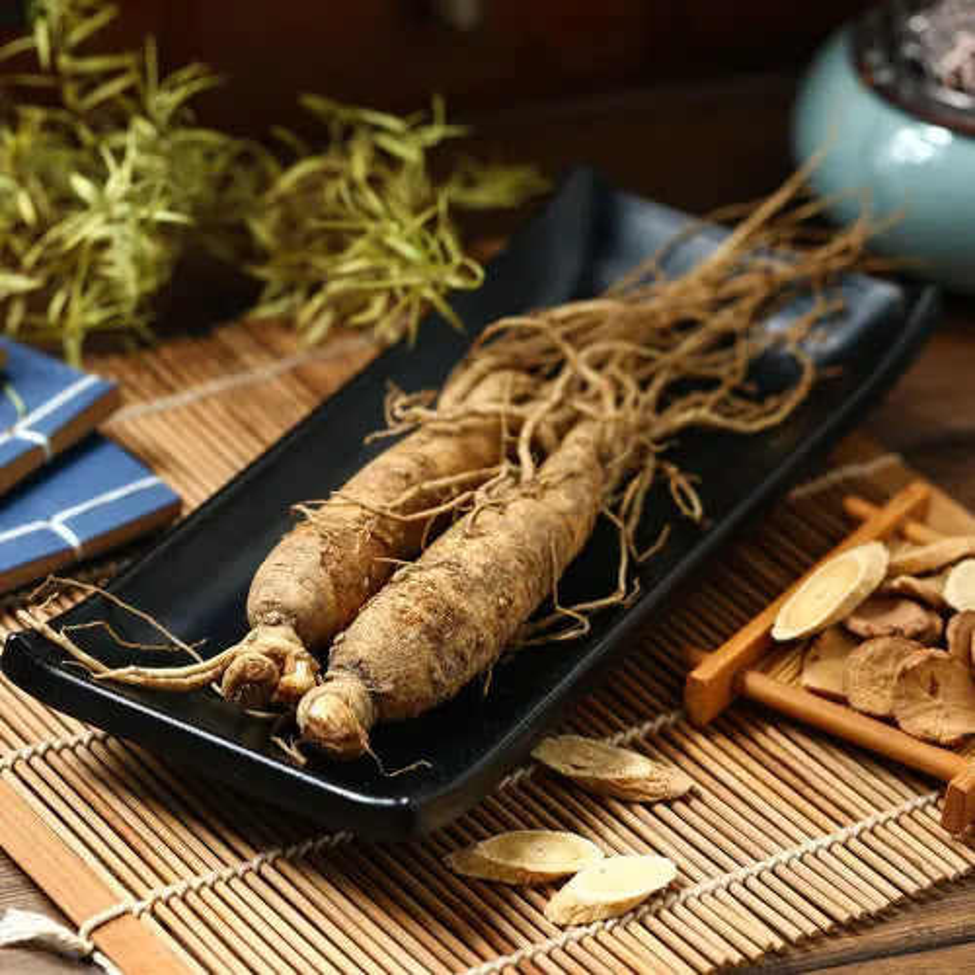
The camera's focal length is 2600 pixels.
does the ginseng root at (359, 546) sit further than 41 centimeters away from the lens Yep.
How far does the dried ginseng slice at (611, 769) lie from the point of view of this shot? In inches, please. 22.5 inches.
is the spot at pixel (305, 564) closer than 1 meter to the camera Yep.
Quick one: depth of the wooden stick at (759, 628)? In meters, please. 0.596 meters.
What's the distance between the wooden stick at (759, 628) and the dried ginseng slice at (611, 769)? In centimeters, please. 5.2 centimeters.
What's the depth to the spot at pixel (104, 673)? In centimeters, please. 54.2 centimeters.
